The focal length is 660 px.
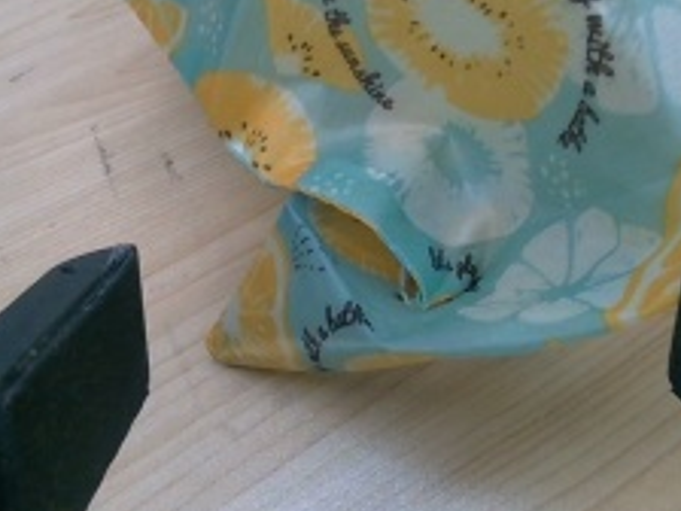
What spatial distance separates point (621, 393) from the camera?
16.2 centimetres

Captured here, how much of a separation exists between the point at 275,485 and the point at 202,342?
0.156 ft

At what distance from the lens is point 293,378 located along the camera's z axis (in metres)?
0.179

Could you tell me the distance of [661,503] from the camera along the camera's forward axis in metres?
0.147

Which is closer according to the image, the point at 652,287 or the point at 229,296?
the point at 652,287

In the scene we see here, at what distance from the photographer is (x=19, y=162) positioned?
24.7cm

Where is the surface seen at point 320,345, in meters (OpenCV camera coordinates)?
(-0.005, 0.021, 0.154)

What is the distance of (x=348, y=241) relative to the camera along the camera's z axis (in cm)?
14.6

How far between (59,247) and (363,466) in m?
0.127

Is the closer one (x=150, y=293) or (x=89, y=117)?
(x=150, y=293)

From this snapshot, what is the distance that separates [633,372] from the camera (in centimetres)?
16.4

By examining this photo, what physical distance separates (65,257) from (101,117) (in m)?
0.066

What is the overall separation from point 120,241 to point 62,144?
0.060 m

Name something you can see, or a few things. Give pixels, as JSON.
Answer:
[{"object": "bag", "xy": [545, 104]}]

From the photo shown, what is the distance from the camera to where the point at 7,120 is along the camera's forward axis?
0.865 ft

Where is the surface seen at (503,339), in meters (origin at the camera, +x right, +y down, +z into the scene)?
(0.033, 0.017, 0.134)

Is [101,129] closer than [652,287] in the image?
No

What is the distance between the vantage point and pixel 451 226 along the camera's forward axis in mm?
138
